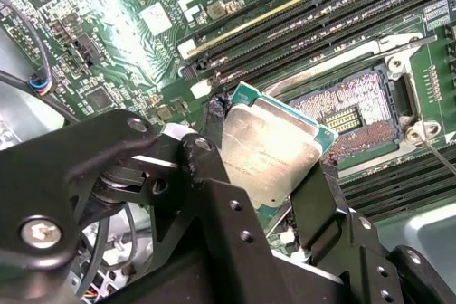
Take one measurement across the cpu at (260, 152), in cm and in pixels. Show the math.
Physical size ≈ 4.0 cm
Edges: (222, 131), (305, 176)
Size in the image = sqrt((305 - 222)^2 + (176 - 131)^2) = 94 px
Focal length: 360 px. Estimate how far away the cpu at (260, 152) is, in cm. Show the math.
Depth = focal length * physical size / size in the image = 360 * 4.0 / 94 = 15.3 cm
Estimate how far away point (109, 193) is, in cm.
10.8
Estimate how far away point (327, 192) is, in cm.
13.6
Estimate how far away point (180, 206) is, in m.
0.115
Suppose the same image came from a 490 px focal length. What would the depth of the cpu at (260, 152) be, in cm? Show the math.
Depth = focal length * physical size / size in the image = 490 * 4.0 / 94 = 20.9 cm
